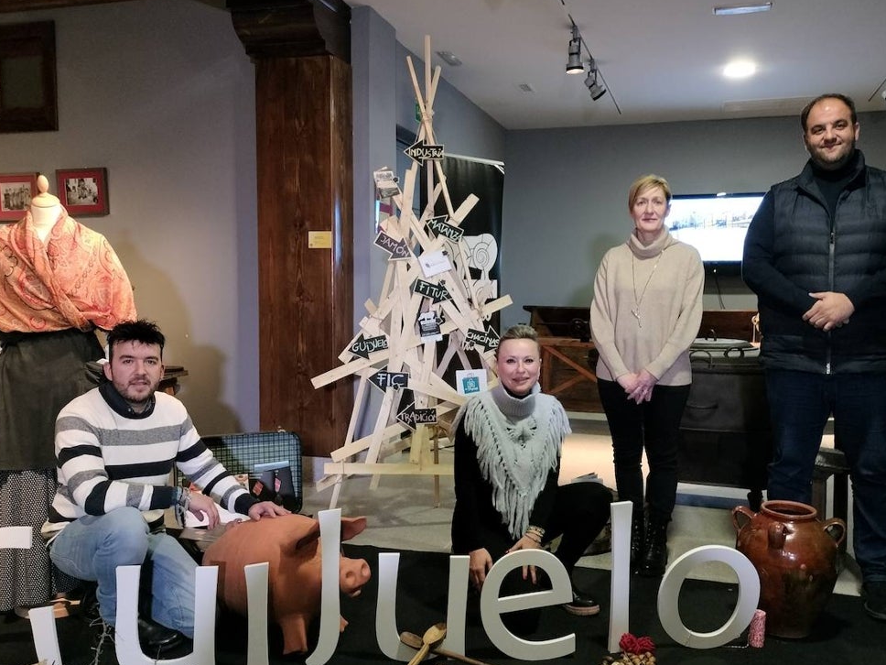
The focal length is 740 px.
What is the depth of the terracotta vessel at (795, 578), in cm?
194.6
